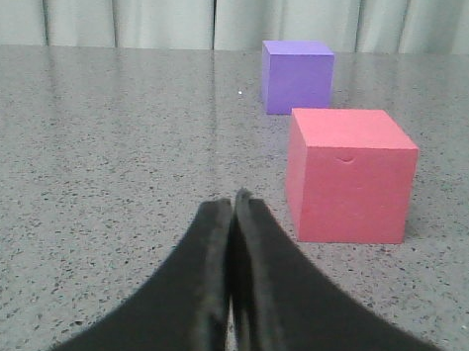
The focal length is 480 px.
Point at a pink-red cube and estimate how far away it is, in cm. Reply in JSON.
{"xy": [352, 158], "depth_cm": 25.5}
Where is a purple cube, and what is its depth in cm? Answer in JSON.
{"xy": [297, 67], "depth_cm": 44.9}
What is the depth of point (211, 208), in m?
0.114
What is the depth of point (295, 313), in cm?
6.9
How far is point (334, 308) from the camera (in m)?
0.071
